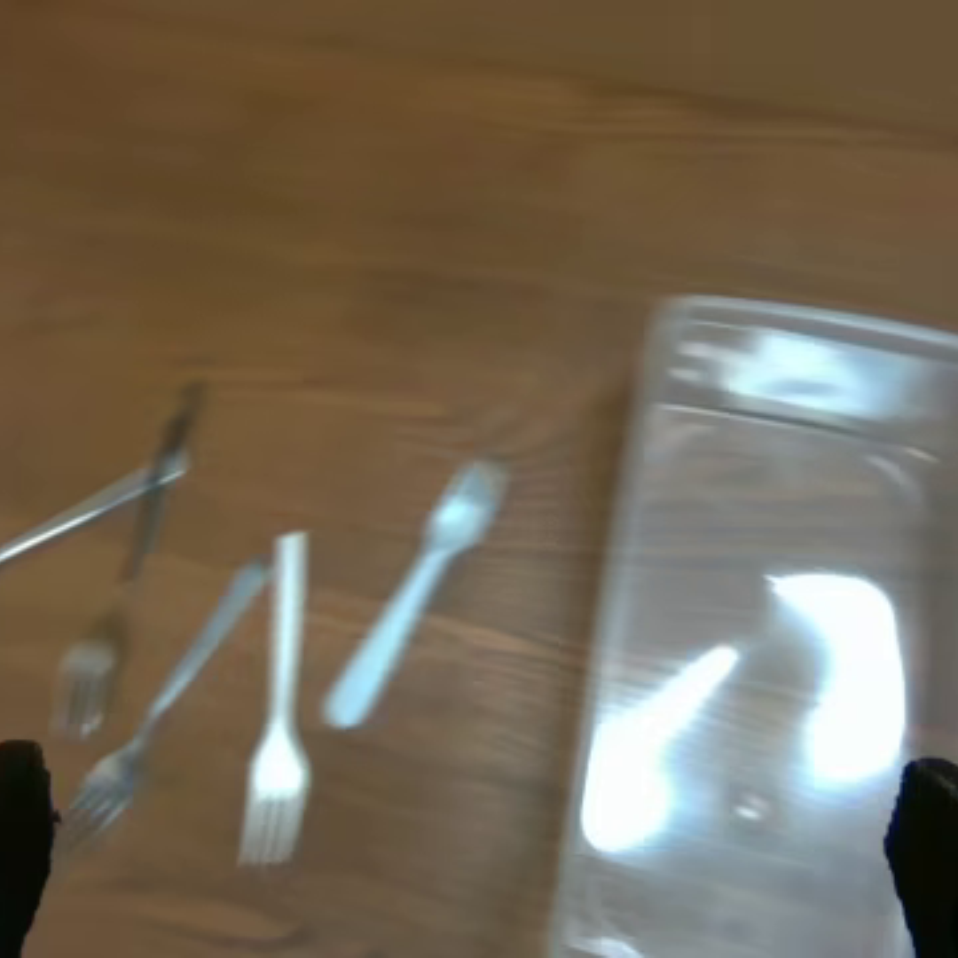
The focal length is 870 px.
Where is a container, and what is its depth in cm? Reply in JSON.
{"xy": [836, 637], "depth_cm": 45.3}
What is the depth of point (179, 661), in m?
0.459
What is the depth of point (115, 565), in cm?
47.8
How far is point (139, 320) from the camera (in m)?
0.531
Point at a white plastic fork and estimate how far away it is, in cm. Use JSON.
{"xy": [280, 775], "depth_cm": 43.6}
